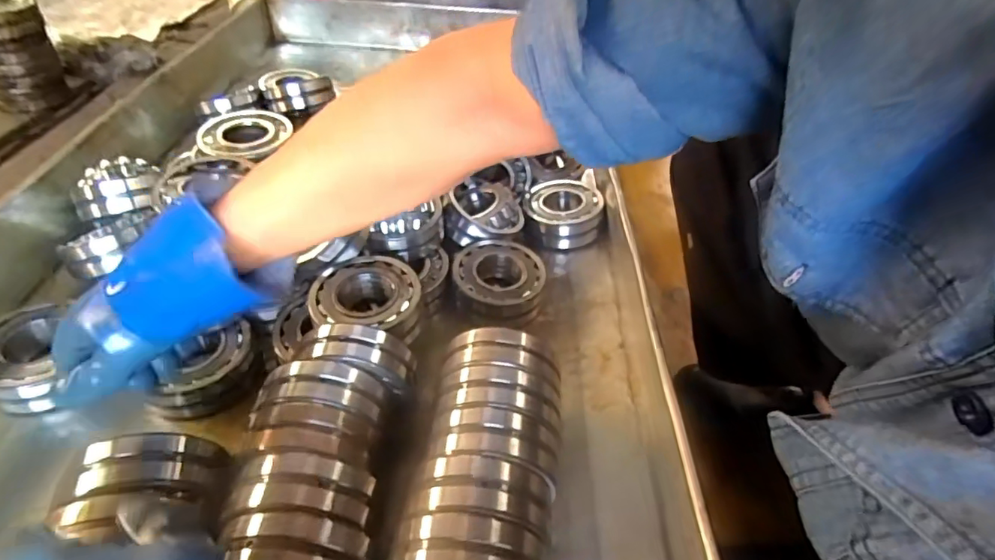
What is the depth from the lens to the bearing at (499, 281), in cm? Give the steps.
Edge pixels: (452, 281), (546, 281)
Physical span across the view ≈ 12.1 cm
Span in pixels = 546 - 452 = 94 px
Focal length ≈ 520 px
Distance from the camera = focal length × physical span / span in pixels = 520 × 12.1 / 94 = 66.9 cm
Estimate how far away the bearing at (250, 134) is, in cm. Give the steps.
Edge pixels: (197, 129), (289, 136)
Physical span across the view ≈ 12.2 cm
Span in pixels = √((289 - 197)² + (136 - 129)²) = 92 px
Distance from the camera = focal length × physical span / span in pixels = 520 × 12.2 / 92 = 69.0 cm
